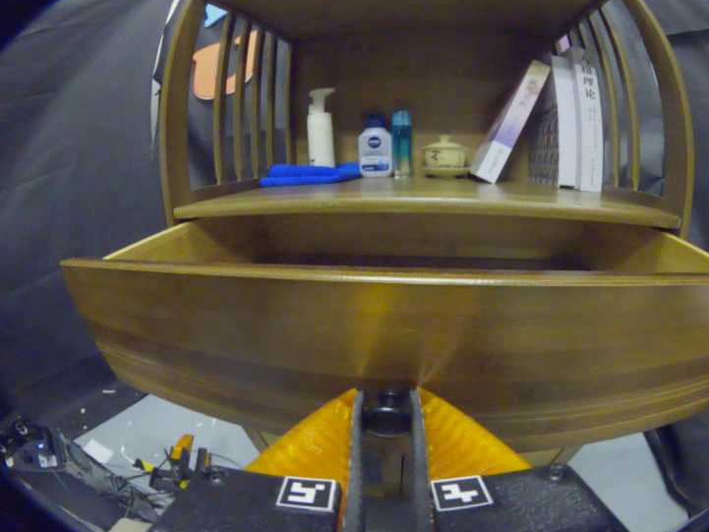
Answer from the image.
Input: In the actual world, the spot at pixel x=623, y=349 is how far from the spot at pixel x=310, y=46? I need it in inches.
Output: 28.5 inches
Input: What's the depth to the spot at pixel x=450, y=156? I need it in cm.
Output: 47.2 centimeters
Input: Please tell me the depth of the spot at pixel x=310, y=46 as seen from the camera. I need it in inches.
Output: 19.4 inches
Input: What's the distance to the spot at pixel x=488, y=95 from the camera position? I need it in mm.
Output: 468 millimeters
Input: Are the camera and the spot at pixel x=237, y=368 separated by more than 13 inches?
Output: no
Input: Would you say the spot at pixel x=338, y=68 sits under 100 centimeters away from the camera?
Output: yes
